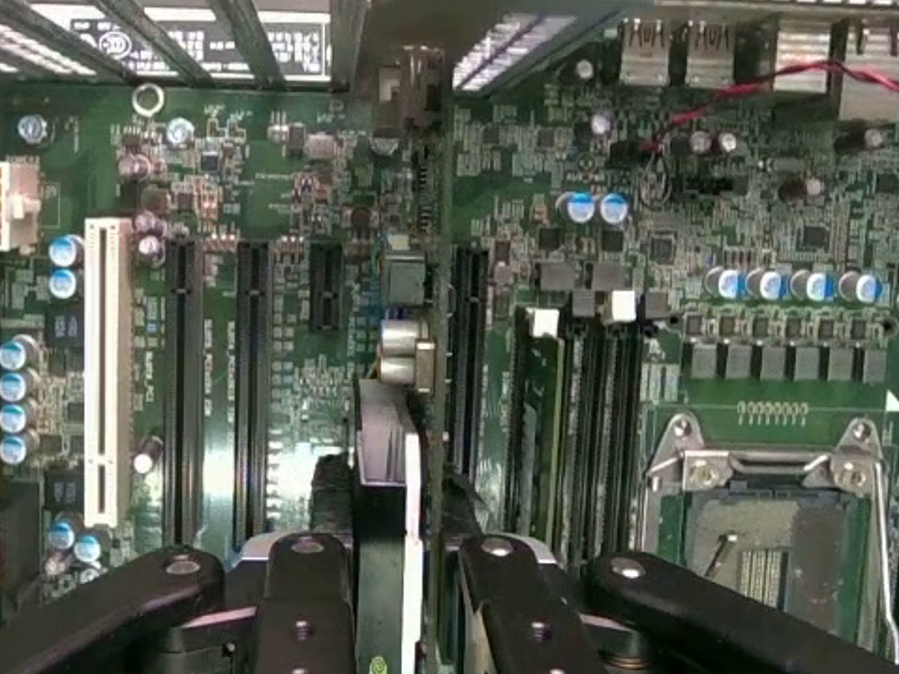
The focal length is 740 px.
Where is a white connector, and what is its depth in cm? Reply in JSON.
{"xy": [106, 233], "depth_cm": 20.0}
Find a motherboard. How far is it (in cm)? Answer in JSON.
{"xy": [685, 308], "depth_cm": 21.9}
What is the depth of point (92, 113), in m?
0.21
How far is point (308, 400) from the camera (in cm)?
21.7
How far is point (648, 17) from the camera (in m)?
0.19
